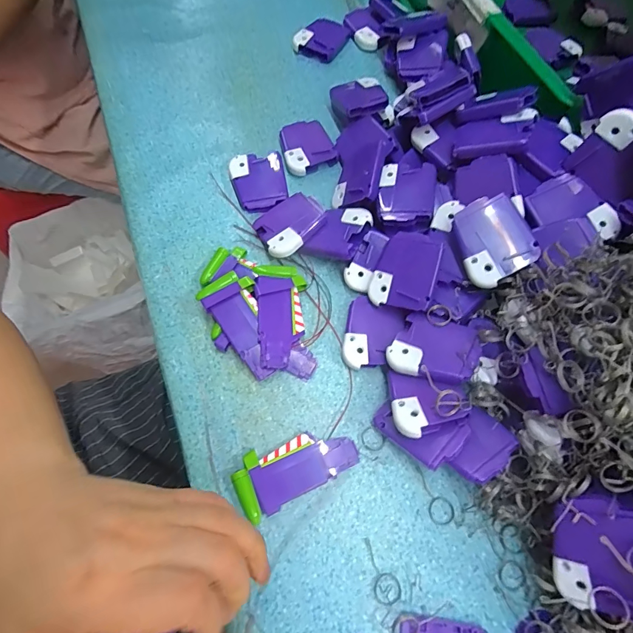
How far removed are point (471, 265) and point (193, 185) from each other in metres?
0.269

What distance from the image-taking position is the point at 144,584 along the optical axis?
16.5 cm

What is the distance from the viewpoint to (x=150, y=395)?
38.1 cm

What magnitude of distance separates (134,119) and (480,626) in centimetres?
53.5

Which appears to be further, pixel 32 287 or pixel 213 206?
pixel 32 287

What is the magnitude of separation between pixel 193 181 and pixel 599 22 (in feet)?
1.707

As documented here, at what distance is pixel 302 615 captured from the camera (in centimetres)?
25.5

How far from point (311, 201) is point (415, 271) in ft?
0.382

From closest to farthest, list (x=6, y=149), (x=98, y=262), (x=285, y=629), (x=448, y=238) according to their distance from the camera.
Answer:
(x=285, y=629) < (x=448, y=238) < (x=6, y=149) < (x=98, y=262)

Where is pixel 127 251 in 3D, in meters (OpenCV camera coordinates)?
(-0.425, -0.147, 0.865)

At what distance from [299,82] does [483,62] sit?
193mm

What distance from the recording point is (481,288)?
0.296 meters

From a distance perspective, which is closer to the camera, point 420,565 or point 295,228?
point 420,565

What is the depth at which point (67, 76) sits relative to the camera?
59.8 centimetres

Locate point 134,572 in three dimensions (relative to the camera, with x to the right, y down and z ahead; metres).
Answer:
(-0.079, 0.111, 0.167)

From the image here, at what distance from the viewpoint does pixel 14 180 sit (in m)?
0.653

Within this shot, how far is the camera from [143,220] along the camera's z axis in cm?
36.2

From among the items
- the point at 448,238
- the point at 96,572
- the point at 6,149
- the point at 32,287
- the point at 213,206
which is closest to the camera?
the point at 96,572

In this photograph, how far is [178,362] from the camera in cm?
31.4

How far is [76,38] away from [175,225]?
484 mm

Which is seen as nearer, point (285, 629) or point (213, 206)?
point (285, 629)

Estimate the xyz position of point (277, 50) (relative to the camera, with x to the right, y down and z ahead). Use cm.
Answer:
(-4.5, -31.1, 44.8)

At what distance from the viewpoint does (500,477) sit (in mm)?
260
